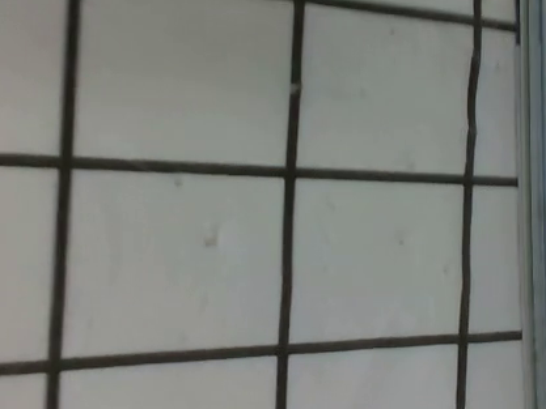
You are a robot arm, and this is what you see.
what is distance between the spot at pixel (34, 8) and the spot at pixel (101, 110)
(in millimeters) Leave out the unit.
27
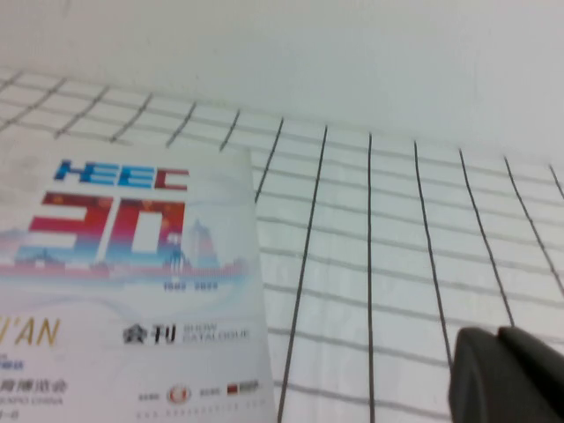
what is distance between the spot at pixel (174, 387) and the spot at pixel (433, 40)
(in millimeters) Leave out the unit.
415
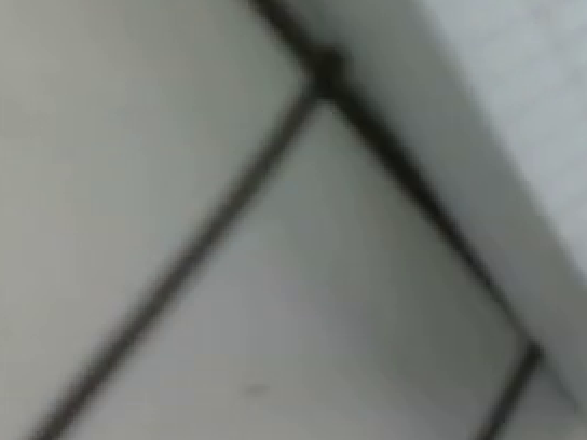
what is distance between the spot at pixel (305, 395) and the spot at pixel (260, 389)
(in millimeters) Leave out the unit.
6
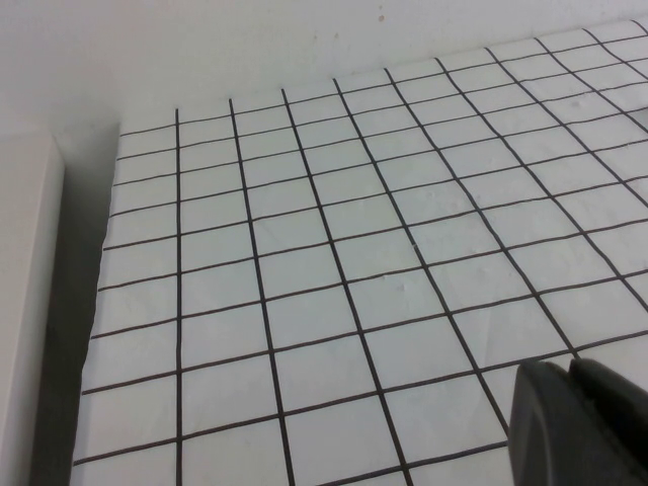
what is distance between the spot at pixel (369, 355) and the spot at pixel (100, 43)
(in millimeters) Leave out the unit.
351
